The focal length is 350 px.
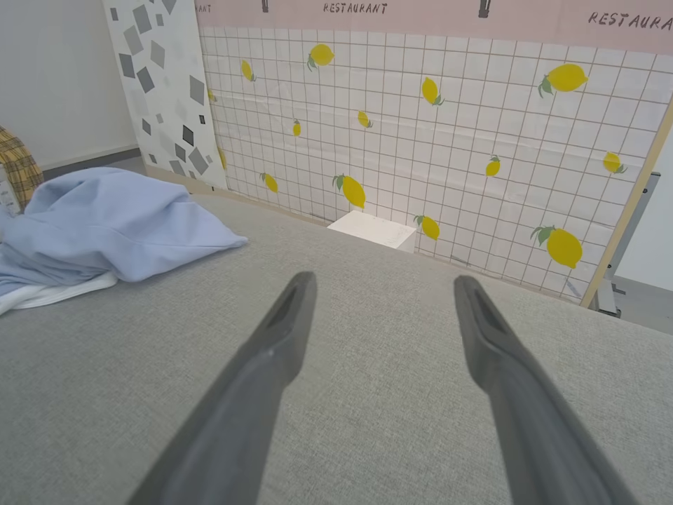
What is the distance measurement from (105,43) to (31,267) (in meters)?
1.90

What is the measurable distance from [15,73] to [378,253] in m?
1.95

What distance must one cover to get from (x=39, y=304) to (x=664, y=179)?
1161 millimetres

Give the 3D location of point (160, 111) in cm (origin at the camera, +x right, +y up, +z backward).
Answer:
(-68.2, 55.1, -140.4)

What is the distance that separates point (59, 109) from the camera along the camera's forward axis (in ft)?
5.61

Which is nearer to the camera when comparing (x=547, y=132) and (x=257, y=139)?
(x=547, y=132)

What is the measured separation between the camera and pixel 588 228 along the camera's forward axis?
2.349 ft

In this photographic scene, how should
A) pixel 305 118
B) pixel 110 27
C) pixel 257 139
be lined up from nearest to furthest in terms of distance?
pixel 305 118
pixel 257 139
pixel 110 27

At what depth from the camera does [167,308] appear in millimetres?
351

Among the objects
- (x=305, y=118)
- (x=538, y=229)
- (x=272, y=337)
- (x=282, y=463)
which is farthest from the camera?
(x=305, y=118)

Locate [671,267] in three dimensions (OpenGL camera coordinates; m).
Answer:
(0.869, -0.040, -0.795)

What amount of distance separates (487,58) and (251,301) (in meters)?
0.70

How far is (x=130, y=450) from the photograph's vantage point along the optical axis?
236 mm

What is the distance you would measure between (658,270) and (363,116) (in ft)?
2.90

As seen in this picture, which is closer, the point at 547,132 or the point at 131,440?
the point at 131,440

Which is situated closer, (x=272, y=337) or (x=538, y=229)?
(x=272, y=337)

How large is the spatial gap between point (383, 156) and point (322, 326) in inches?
28.13

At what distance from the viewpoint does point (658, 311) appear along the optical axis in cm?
85.8

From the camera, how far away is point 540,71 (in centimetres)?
64.9

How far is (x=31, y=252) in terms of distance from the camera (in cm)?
33.5

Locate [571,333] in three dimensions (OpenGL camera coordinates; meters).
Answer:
(0.231, -0.080, -0.316)

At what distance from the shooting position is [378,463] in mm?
216

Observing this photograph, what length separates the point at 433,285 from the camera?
38.3 cm
